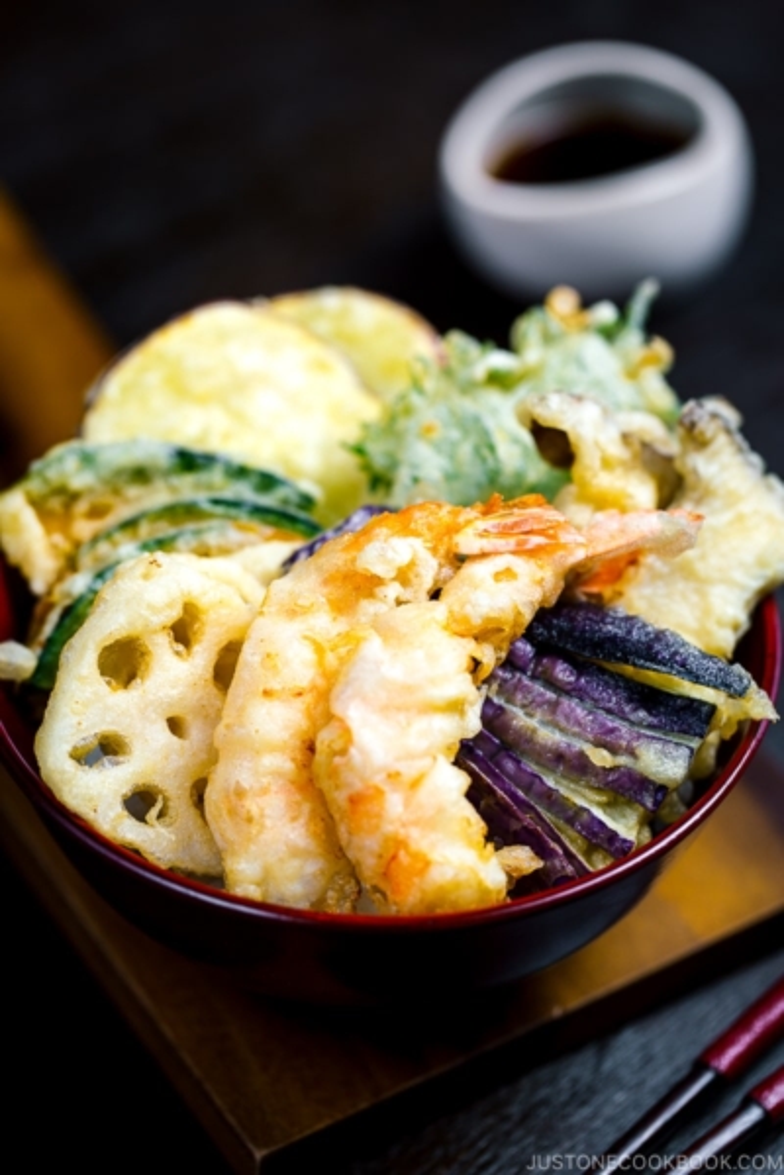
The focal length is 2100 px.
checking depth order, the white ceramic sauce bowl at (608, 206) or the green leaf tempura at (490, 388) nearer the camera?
green leaf tempura

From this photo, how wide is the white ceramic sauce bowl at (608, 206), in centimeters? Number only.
7.4

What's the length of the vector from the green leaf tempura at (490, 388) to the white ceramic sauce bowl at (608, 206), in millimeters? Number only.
102

